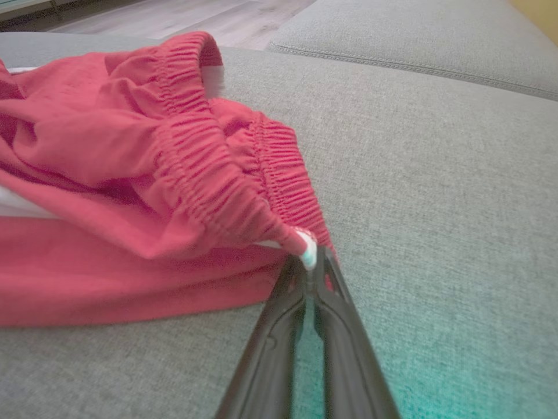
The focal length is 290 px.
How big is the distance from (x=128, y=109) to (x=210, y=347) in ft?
0.320

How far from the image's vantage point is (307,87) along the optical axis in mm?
232

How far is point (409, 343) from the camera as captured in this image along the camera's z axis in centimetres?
9.3

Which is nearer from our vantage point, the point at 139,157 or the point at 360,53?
the point at 139,157

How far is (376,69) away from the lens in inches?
10.88

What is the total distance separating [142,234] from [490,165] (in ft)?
0.598

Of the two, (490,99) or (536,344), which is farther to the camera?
(490,99)

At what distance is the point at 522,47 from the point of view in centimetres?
43.3

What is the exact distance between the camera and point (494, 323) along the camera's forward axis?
9.6 centimetres

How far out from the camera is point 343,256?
11.8cm

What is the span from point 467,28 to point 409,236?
0.545 metres

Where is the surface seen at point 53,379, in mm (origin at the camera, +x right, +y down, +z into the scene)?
(-75, 57, 95)

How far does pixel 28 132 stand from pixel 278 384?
134mm

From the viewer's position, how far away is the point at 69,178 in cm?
11.1

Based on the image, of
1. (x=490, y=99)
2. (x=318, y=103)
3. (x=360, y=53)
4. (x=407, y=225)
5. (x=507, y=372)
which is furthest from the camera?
(x=360, y=53)

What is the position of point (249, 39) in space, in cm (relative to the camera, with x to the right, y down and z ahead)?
(-15.9, -91.9, 164.3)

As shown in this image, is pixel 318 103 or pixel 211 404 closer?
pixel 211 404

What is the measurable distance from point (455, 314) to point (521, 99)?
249mm

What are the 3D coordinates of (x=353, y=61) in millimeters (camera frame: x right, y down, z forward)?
(117, -233, 459)

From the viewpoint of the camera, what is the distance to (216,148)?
0.308ft

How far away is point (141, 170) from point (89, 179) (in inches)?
0.89

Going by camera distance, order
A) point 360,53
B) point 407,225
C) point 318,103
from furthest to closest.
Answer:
point 360,53 → point 318,103 → point 407,225

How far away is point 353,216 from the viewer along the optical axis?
13.3 cm
